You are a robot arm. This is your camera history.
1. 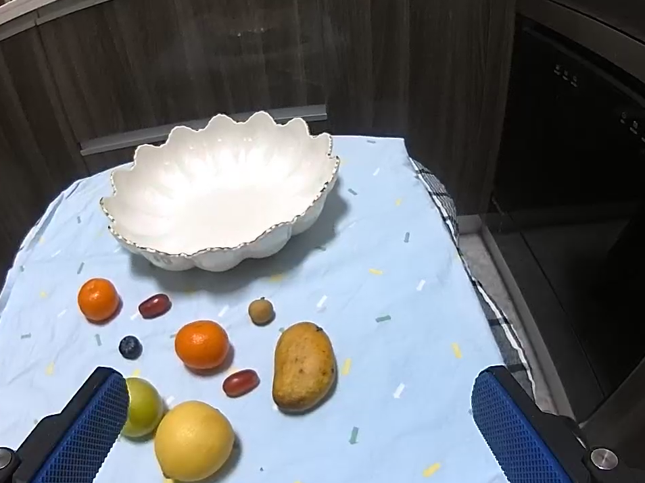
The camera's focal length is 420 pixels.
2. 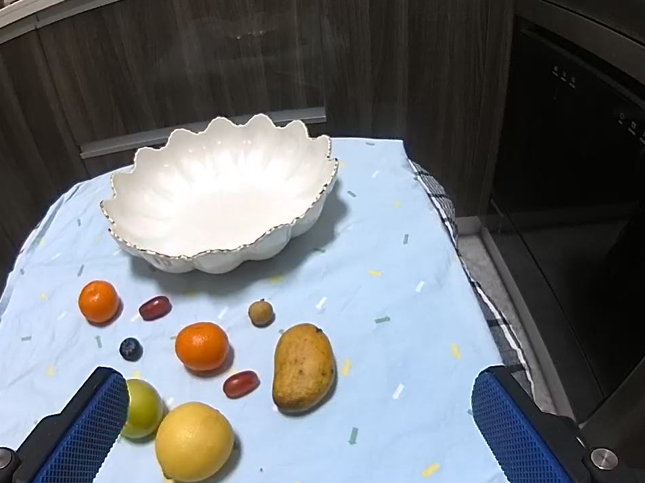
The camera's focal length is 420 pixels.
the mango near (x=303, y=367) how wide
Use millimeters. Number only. 49
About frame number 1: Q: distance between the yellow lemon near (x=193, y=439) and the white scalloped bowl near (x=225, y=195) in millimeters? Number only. 349
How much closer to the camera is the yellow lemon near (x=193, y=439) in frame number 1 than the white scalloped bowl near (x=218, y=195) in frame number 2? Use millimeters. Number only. 292
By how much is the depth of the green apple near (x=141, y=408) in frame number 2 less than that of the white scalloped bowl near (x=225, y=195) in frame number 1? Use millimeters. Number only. 254
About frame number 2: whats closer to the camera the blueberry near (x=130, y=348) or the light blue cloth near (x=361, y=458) light blue cloth
